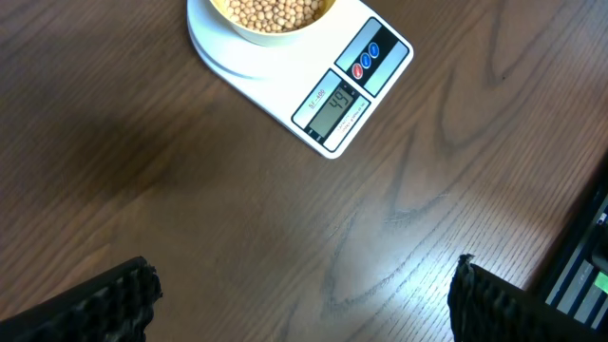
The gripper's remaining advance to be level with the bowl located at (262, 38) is 21.3 centimeters.
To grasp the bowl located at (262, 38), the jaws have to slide left.
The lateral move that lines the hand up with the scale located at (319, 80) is 1.3 centimeters right.
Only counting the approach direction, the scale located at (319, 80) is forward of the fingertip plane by 24.6 centimeters.
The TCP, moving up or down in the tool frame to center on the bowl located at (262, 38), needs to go 5.9 centimeters up.
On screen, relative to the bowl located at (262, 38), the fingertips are lower.
